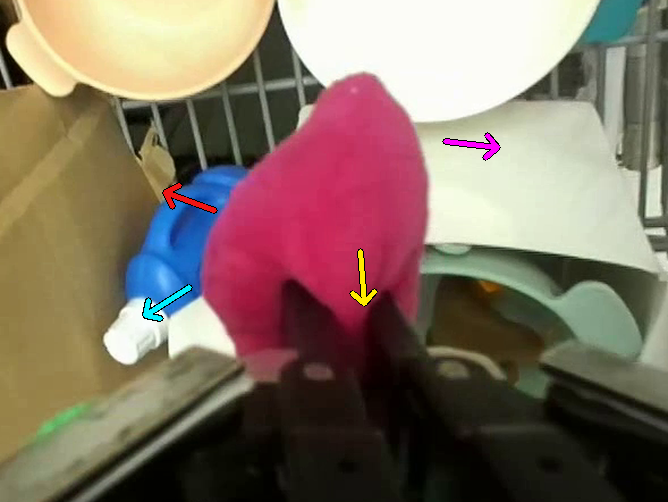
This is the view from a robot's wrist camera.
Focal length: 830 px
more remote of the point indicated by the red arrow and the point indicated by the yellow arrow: The point indicated by the red arrow
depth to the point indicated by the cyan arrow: 15 in
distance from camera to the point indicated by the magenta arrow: 15 in
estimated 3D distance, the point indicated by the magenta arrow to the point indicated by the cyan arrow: 7 in
